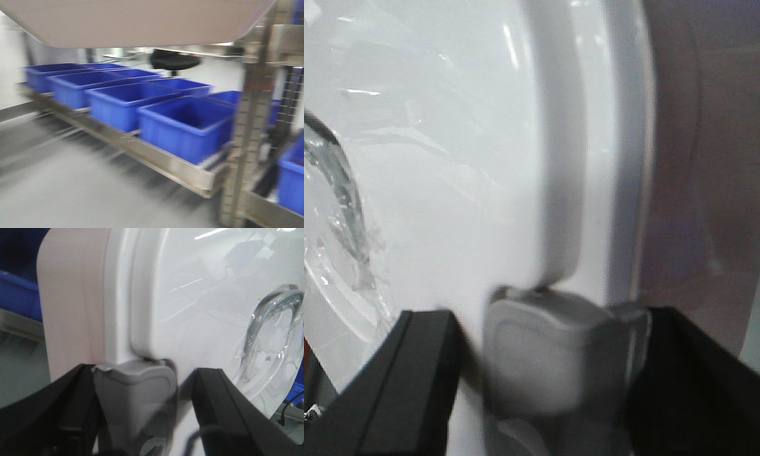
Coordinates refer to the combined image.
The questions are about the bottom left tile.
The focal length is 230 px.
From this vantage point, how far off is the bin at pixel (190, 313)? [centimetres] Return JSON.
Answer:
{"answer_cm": 10.7}
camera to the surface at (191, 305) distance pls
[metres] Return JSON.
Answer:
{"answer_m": 0.106}
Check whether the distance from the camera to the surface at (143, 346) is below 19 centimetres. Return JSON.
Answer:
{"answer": true}
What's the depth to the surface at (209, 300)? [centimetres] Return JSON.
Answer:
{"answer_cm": 11.3}
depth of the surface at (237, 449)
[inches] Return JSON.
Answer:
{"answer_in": 2.6}
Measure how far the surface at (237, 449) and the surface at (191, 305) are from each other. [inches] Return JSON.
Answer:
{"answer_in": 2.4}
